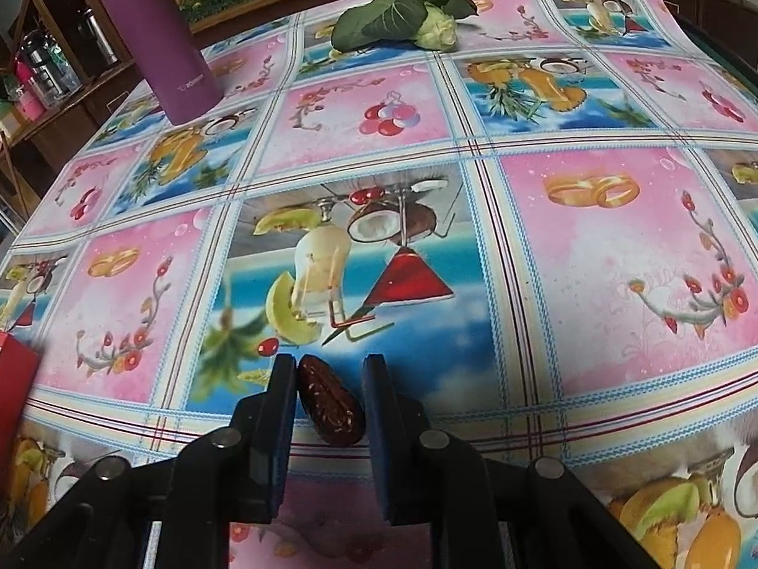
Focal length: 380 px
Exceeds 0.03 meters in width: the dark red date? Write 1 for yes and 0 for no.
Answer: 0
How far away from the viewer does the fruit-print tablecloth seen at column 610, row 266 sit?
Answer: 0.124 meters.
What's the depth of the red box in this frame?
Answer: 0.176 meters.
